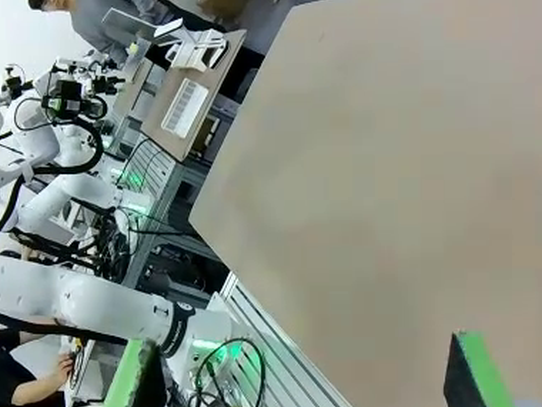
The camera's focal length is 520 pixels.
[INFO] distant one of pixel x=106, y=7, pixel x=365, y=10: Pixel x=106, y=7
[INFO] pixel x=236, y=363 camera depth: 1.098 m
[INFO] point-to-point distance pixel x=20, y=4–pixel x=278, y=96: 3.255 m
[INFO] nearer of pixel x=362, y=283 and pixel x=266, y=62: Pixel x=362, y=283
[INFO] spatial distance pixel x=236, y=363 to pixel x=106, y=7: 2.717 m
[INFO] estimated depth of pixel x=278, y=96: 1.097 m
